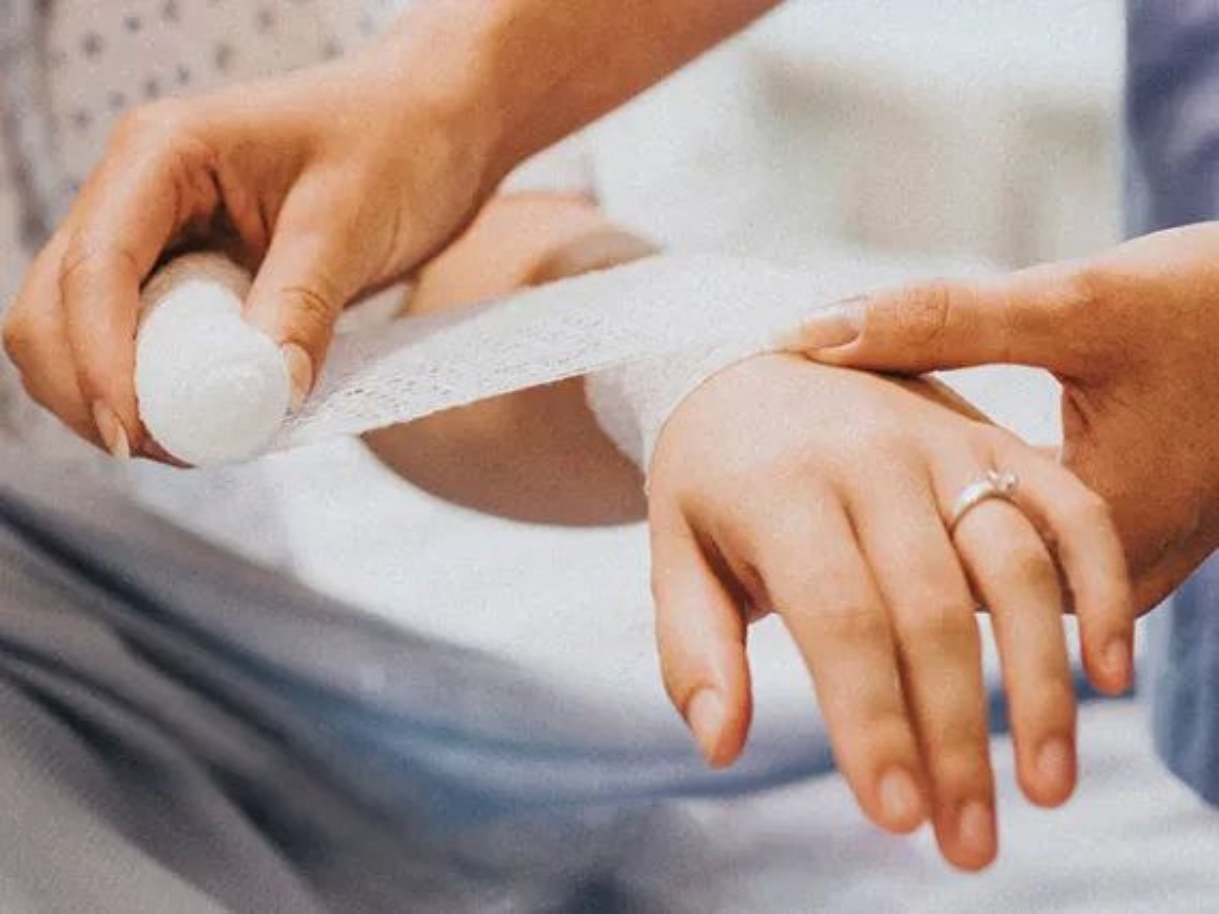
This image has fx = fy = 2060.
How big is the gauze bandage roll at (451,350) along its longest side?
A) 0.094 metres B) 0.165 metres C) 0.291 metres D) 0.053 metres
B
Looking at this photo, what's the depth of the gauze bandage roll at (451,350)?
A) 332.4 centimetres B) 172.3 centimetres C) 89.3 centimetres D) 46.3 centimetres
D
